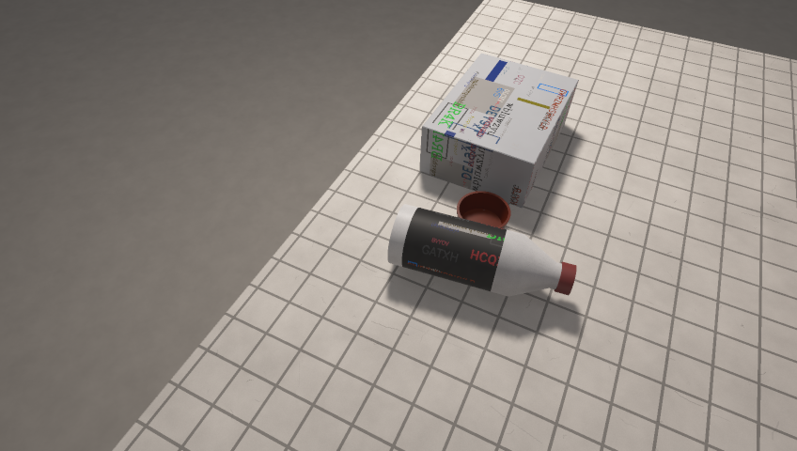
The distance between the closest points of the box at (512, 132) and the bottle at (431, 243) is 8 centimeters.
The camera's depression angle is 49°.
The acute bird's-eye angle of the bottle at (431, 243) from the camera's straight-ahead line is 72°.
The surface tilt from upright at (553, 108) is 90°.
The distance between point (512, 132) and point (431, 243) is 18 centimeters.
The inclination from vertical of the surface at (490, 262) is 45°.
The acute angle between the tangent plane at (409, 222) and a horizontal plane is 12°.
